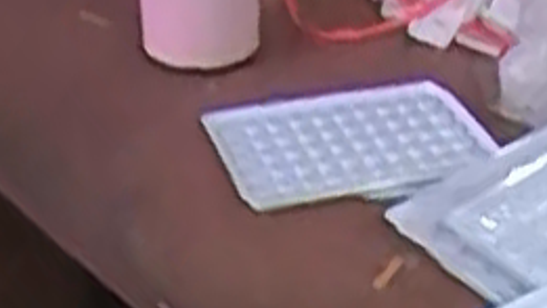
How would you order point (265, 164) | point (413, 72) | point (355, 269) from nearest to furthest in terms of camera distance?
point (355, 269) → point (265, 164) → point (413, 72)

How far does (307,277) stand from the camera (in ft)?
1.91

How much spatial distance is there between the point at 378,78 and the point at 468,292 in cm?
21.1

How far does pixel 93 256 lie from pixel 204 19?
6.83 inches

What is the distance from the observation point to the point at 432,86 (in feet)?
2.35

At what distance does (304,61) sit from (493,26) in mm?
110

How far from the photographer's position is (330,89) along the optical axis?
743 mm

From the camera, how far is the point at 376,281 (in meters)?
0.56

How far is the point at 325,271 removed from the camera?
58.0 cm

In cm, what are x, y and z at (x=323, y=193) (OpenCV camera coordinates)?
(2.3, 1.8, 62.4)

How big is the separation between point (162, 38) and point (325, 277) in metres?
0.22

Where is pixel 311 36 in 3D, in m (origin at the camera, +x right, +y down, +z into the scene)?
(0.022, -0.069, 0.796)

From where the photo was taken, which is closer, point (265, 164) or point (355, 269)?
point (355, 269)

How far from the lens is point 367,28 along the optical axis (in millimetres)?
798

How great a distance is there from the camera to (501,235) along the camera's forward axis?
56.5 cm

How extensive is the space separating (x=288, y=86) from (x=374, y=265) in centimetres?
20.9

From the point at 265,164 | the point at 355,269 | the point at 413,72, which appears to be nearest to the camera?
the point at 355,269

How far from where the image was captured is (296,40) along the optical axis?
791 mm

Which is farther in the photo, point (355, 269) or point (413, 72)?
point (413, 72)

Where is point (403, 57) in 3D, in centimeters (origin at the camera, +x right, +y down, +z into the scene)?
(7.4, -5.5, 76.4)

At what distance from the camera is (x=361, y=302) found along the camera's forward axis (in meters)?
0.56

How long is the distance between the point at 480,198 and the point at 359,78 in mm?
191
